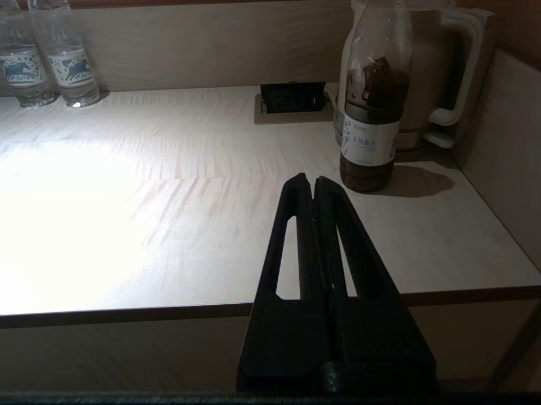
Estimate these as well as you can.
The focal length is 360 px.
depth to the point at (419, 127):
0.445 metres
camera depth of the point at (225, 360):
0.370 metres
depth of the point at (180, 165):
0.505 metres
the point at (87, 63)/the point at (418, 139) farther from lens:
the point at (87, 63)
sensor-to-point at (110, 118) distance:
0.633 metres
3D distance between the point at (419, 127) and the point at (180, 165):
0.318 metres
